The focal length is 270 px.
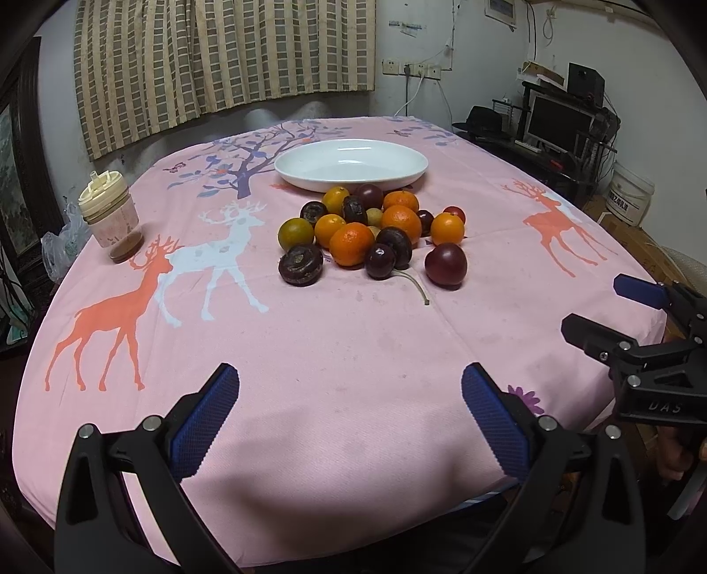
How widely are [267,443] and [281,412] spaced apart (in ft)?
0.08

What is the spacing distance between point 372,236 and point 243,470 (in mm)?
217

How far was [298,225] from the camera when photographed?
266 millimetres

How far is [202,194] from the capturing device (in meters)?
0.41

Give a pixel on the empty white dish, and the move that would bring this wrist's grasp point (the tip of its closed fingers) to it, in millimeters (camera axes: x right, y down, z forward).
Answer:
(351, 166), offset (4, -261, 327)

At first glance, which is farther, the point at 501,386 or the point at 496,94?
the point at 496,94

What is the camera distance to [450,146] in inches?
21.70

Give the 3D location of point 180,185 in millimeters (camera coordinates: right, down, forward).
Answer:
(-350, -218, 453)

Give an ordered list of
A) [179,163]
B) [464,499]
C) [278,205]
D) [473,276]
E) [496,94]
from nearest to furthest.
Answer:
[464,499] < [473,276] < [278,205] < [179,163] < [496,94]

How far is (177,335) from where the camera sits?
0.20 metres

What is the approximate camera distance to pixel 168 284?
0.823 feet

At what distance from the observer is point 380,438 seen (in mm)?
145

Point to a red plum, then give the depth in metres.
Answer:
(445,265), 0.224 metres

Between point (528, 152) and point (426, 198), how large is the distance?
3.396 ft

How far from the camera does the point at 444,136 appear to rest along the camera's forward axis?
23.91 inches

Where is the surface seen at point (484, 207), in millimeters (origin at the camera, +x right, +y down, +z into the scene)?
(197, -122, 352)

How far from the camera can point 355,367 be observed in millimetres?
184

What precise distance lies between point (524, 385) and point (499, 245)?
0.19 m

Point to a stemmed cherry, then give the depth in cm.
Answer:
(380, 262), 23.6 cm

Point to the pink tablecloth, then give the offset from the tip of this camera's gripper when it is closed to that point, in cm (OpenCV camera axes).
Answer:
[354, 353], offset (0.3, 1.0, 6.2)

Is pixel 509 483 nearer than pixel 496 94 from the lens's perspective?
Yes

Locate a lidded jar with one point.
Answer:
[111,212]
